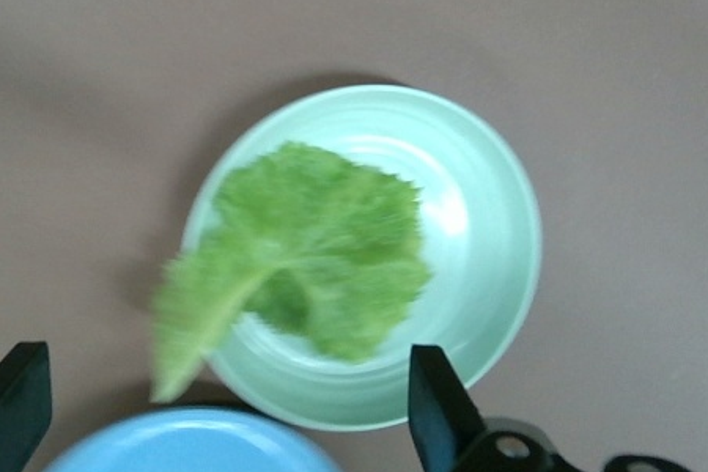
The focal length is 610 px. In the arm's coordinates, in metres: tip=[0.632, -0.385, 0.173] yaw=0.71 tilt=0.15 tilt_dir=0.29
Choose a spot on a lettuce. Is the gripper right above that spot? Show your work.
Lettuce: at (318, 254)
Going straight down, the gripper lands at: (205, 220)
Error right in the picture ≈ 0.062 m
Error up in the picture ≈ -0.023 m
Picture right, in the arm's axes = (cos(yaw), sin(yaw)) = (cos(0.71), sin(0.71)) = (0.758, 0.652)
Picture up, in the arm's axes = (-sin(yaw), cos(yaw)) = (-0.652, 0.758)
Move = error right × picture right + error up × picture up = 0.062 × (0.758, 0.652) + (-0.023) × (-0.652, 0.758) = (0.062, 0.023) m
New position = tip + move = (0.632, -0.385) + (0.062, 0.023) = (0.694, -0.362) m
Length of the move = √(0.062² + 0.023²) = 0.066 m
Lined up (within 0.02 m)? 0.066 ≥ 0.02, so no
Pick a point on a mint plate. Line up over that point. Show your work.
Mint plate: at (483, 221)
Going straight down, the gripper lands at: (205, 220)
Error right in the picture ≈ 0.159 m
Error up in the picture ≈ -0.010 m
Picture right, in the arm's axes = (cos(yaw), sin(yaw)) = (cos(0.71), sin(0.71)) = (0.758, 0.652)
Picture up, in the arm's axes = (-sin(yaw), cos(yaw)) = (-0.652, 0.758)
Move = error right × picture right + error up × picture up = 0.159 × (0.758, 0.652) + (-0.010) × (-0.652, 0.758) = (0.127, 0.096) m
New position = tip + move = (0.632, -0.385) + (0.127, 0.096) = (0.759, -0.289) m
Length of the move = √(0.127² + 0.096²) = 0.159 m
Lined up before the move (within 0.02 m)? 0.159 ≥ 0.02, so no
